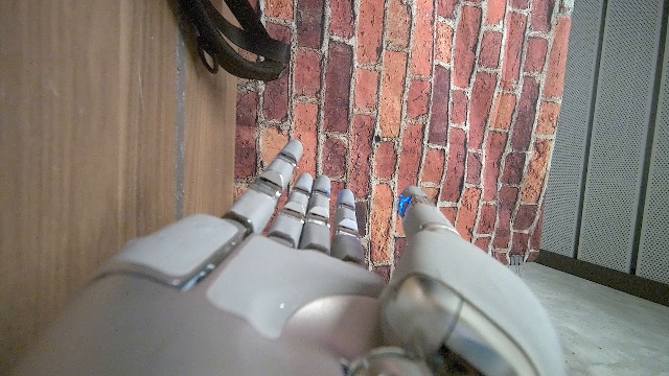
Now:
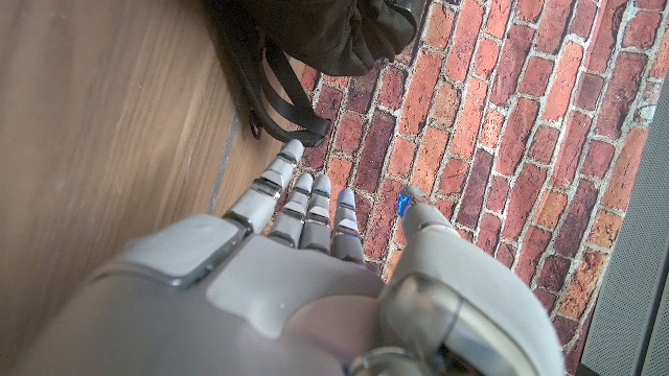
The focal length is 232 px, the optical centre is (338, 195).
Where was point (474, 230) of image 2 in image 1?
[444, 146]
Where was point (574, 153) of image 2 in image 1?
[516, 53]
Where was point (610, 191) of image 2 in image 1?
[549, 82]
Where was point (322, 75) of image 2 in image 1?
[264, 10]
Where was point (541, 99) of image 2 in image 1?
[483, 5]
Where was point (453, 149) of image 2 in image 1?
[413, 70]
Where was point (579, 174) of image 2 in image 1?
[523, 73]
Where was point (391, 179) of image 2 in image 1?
[360, 113]
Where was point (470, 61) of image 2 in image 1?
out of view
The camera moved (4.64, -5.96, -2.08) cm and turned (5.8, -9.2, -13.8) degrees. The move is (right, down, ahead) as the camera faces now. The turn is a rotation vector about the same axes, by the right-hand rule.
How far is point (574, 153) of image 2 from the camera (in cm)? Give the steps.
Same point in image 1: (516, 53)
Lens distortion: small, but non-square pixels can throw off triangulation
Depth: about 57.9 cm
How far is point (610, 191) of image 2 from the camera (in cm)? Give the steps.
Same point in image 1: (549, 82)
Lens distortion: small, but non-square pixels can throw off triangulation
Depth: about 57.6 cm
